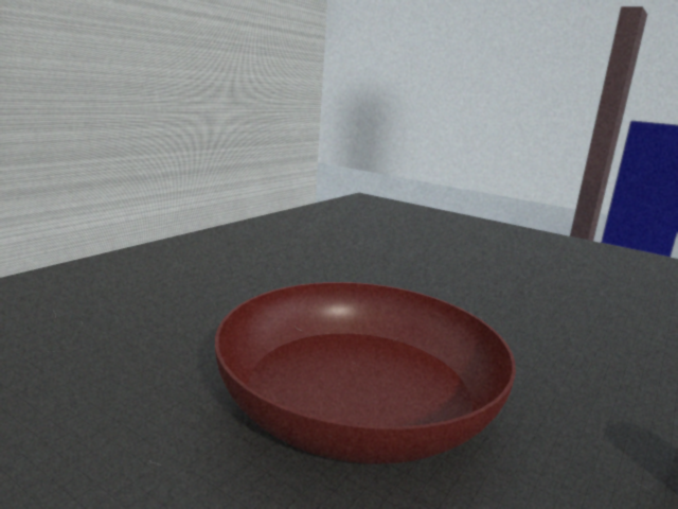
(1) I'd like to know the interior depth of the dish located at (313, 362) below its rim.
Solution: Approximately 1.1 in
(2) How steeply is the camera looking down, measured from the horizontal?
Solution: Approximately 18°
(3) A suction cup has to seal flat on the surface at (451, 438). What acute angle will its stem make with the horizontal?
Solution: Approximately 16°
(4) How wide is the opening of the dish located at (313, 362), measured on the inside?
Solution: Approximately 5.6 in
